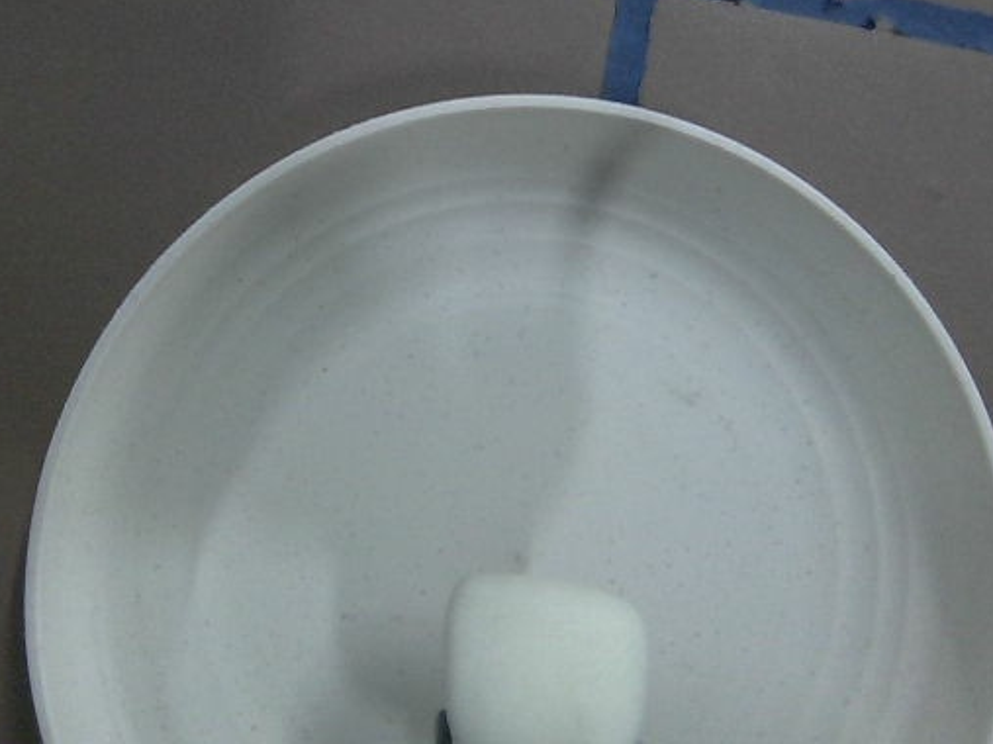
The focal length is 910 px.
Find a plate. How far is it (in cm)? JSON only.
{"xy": [559, 337], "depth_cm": 21.2}
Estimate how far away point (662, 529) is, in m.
0.210
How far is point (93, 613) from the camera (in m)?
0.191
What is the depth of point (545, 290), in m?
0.213
